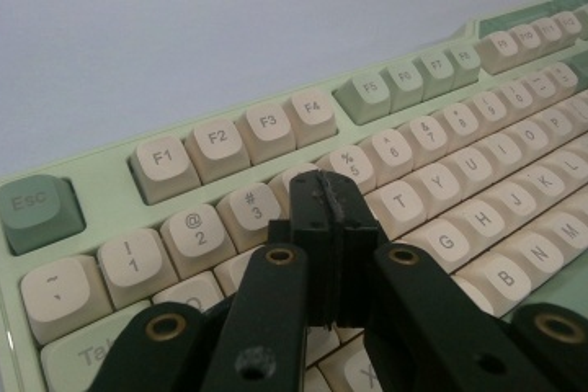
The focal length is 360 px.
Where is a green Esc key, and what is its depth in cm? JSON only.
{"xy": [41, 214], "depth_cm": 9.6}
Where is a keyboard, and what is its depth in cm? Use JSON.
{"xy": [474, 129], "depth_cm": 14.3}
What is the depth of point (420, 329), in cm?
5.4
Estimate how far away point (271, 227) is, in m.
0.093
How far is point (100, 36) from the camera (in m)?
0.195
